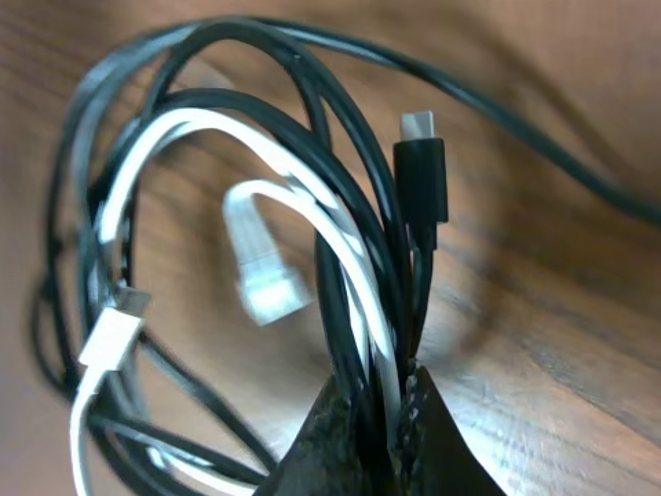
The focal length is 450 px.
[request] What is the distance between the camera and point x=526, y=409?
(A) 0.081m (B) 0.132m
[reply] (B) 0.132m
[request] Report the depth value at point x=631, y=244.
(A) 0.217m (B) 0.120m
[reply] (B) 0.120m
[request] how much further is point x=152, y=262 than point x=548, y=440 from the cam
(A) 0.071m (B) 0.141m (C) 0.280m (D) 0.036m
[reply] (A) 0.071m
